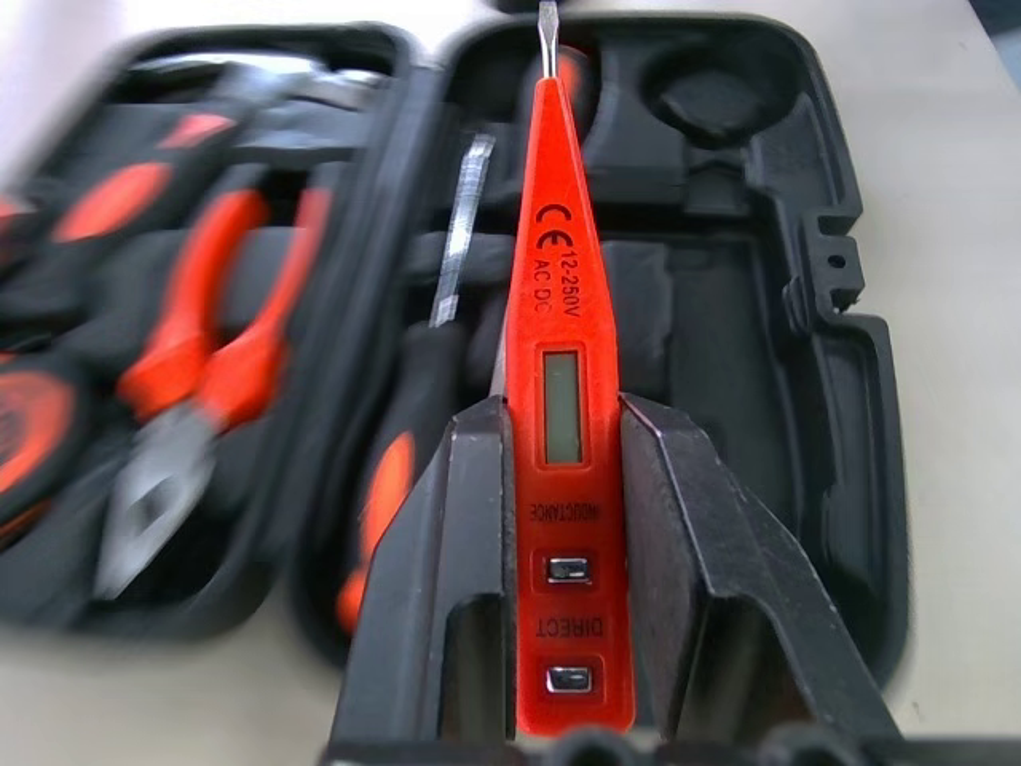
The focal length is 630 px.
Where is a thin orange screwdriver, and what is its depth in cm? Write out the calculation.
Location: (551, 399)
Opposite edges: (507, 369), (617, 365)
Span in the image = √((617 - 507)² + (369 - 365)²) = 110 px
Actual span ≈ 1.6 cm
Distance = focal length · actual span / span in the image = 630 · 1.6 / 110 = 9.2 cm
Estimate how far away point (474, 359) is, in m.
0.18
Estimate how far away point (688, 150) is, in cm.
20.8
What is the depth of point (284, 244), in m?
0.21
